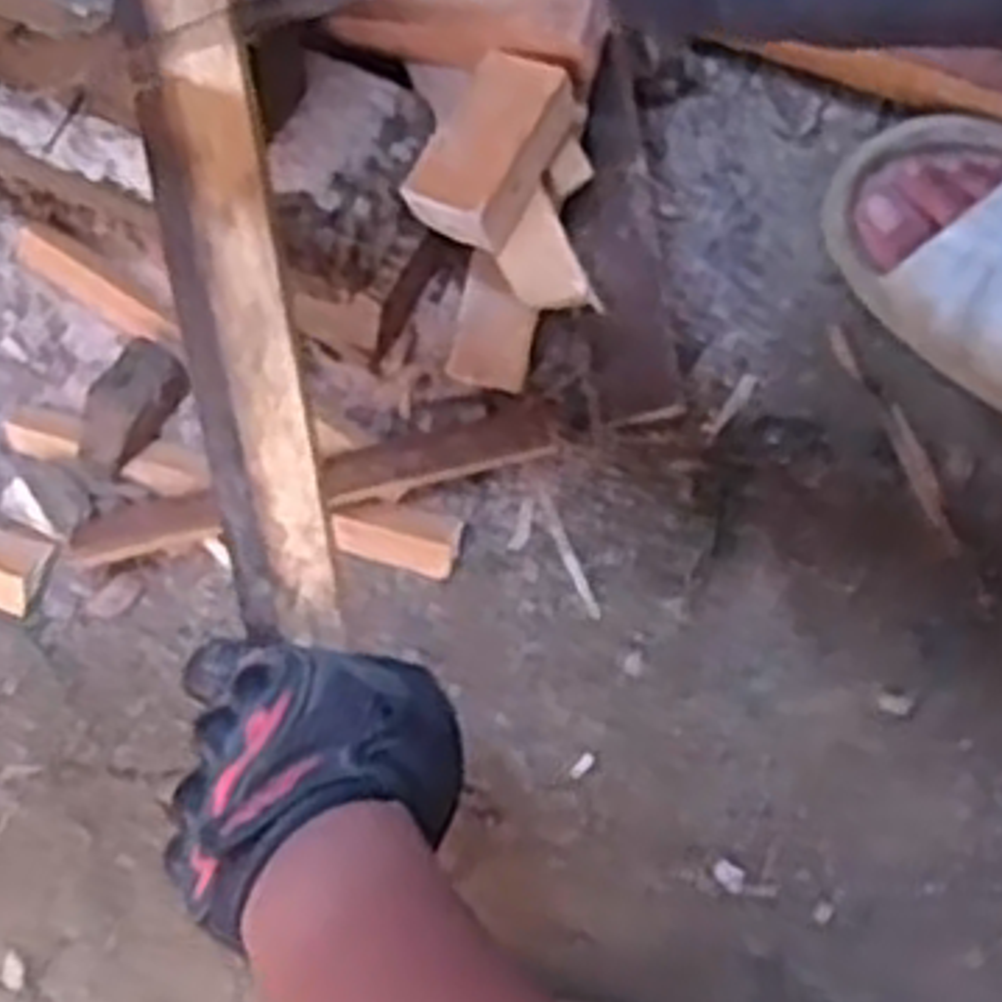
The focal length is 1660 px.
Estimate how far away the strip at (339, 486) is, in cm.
77.6
